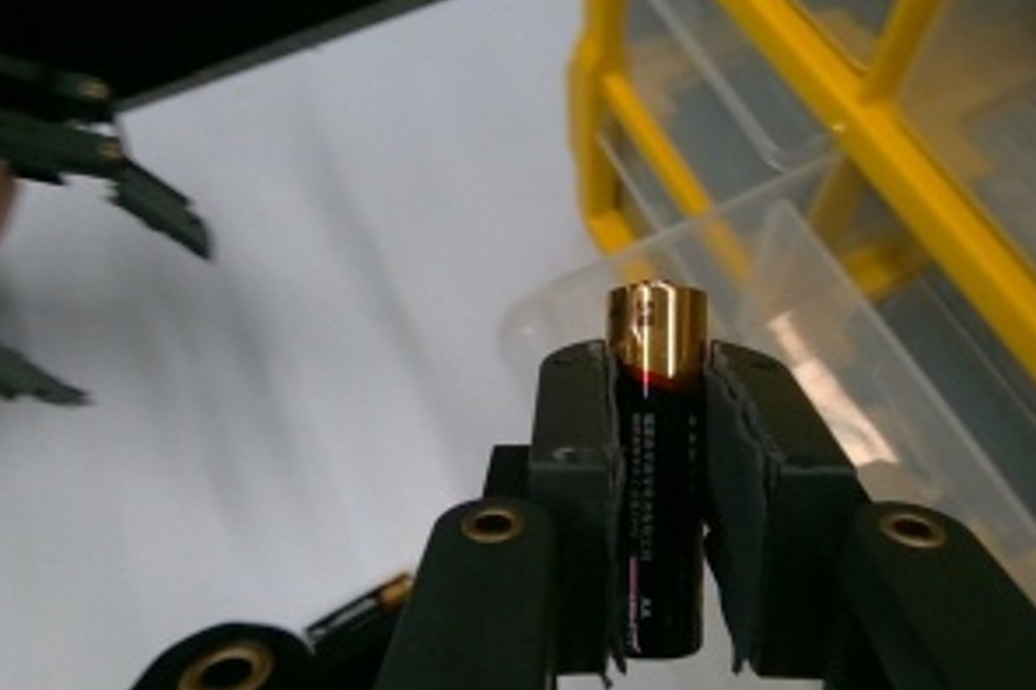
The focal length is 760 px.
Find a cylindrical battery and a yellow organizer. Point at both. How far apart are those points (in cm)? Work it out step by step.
Cylindrical battery: at (656, 309), depth ≈ 9.5 cm
Yellow organizer: at (964, 61), depth ≈ 15.6 cm
Gap in the image plane ≈ 8.8 cm
Depth gap = 15.6 - 9.5 = 6.1 cm
Total distance = sqrt(gap in the image plane^2 + depth gap^2) = sqrt(8.8^2 + 6.1^2) = 10.7 cm
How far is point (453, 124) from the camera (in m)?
0.456
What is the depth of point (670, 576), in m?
0.089
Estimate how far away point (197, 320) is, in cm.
39.8
